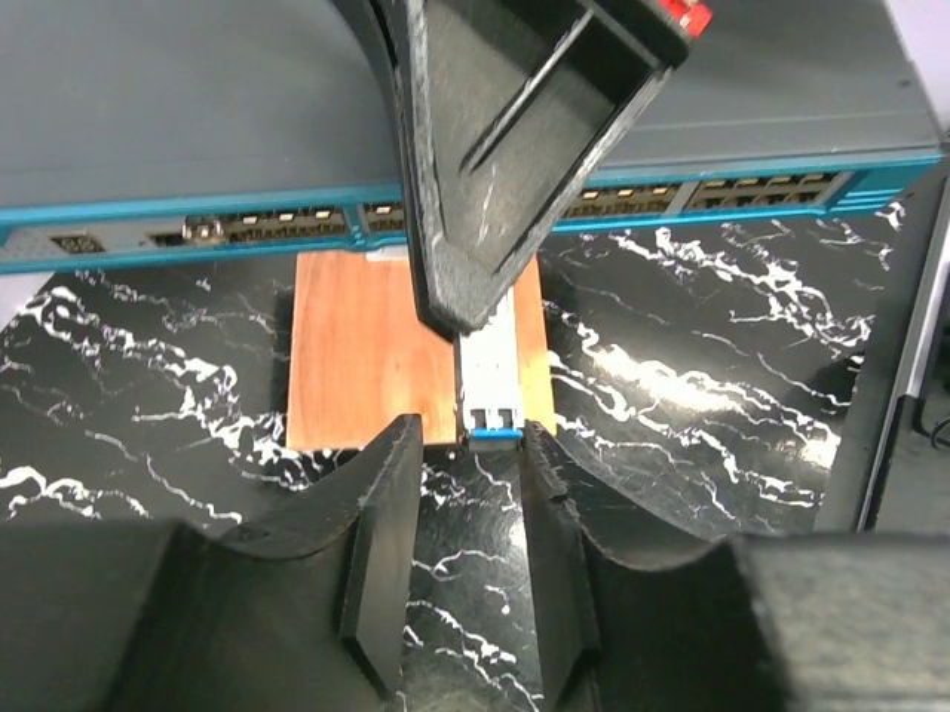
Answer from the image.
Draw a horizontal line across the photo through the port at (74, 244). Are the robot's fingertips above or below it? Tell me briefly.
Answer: In the photo, the robot's fingertips are below the port at (74, 244).
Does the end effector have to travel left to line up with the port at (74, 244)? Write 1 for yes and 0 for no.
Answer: 1
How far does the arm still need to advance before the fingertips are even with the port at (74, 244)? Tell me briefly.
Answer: The gripper's remaining advance to be level with the port at (74, 244) is 4.0 inches.
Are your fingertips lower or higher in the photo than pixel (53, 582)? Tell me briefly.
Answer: In the photo, the fingertips appear higher than pixel (53, 582).
